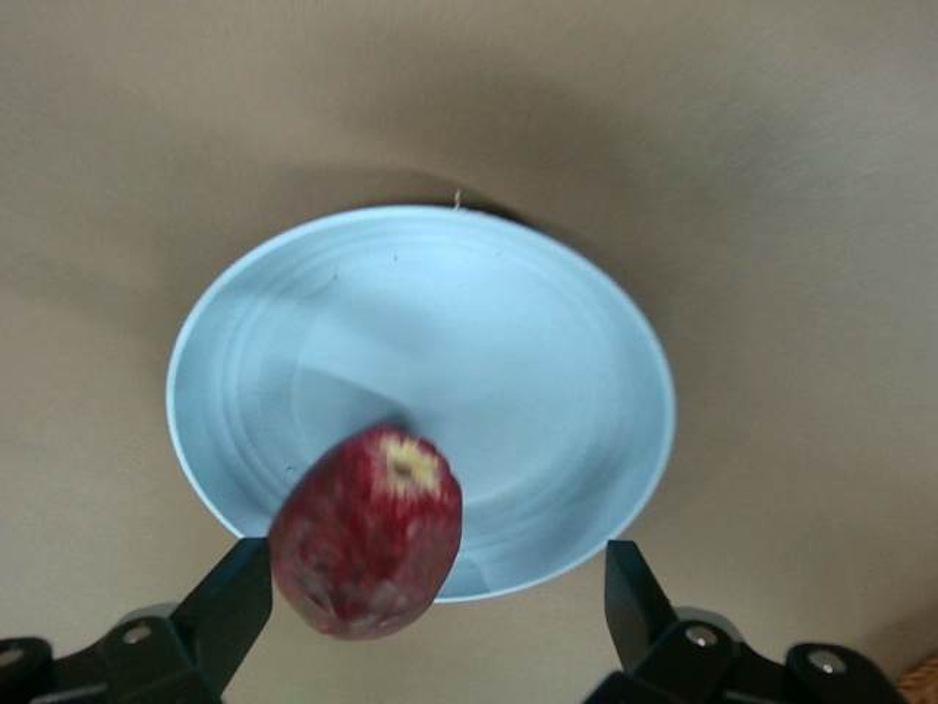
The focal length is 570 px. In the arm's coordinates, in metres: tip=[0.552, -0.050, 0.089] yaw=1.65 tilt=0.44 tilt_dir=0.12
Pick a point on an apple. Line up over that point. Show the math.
Apple: at (368, 530)
Going straight down, the gripper lands at: (443, 392)
Gap right in the picture ≈ -0.025 m
Gap up in the picture ≈ -0.010 m
Picture right, in the arm's axes = (cos(yaw), sin(yaw)) = (cos(1.65), sin(1.65)) = (-0.079, 0.997)
Picture up, in the arm's axes = (-sin(yaw), cos(yaw)) = (-0.997, -0.079)
Move = gap right · picture right + gap up · picture up = -0.025 · (-0.079, 0.997) + (-0.010) · (-0.997, -0.079) = (0.012, -0.024) m
Target = tip + move = (0.552, -0.050) + (0.012, -0.024) = (0.564, -0.074) m
Distance to move = √(0.012² + (-0.024)²) = 0.027 m
Lined up already (within 0.02 m)? 0.027 ≥ 0.02, so no
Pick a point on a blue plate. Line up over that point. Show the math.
Blue plate: at (586, 367)
Going straight down, the gripper lands at: (443, 392)
Gap right in the picture ≈ 0.061 m
Gap up in the picture ≈ 0.012 m
Picture right, in the arm's axes = (cos(yaw), sin(yaw)) = (cos(1.65), sin(1.65)) = (-0.079, 0.997)
Picture up, in the arm's axes = (-sin(yaw), cos(yaw)) = (-0.997, -0.079)
Move = gap right · picture right + gap up · picture up = 0.061 · (-0.079, 0.997) + 0.012 · (-0.997, -0.079) = (-0.017, 0.060) m
Target = tip + move = (0.552, -0.050) + (-0.017, 0.060) = (0.535, 0.010) m
Distance to move = √((-0.017)² + 0.060²) = 0.062 m
Lined up already (within 0.02 m)? 0.062 ≥ 0.02, so no
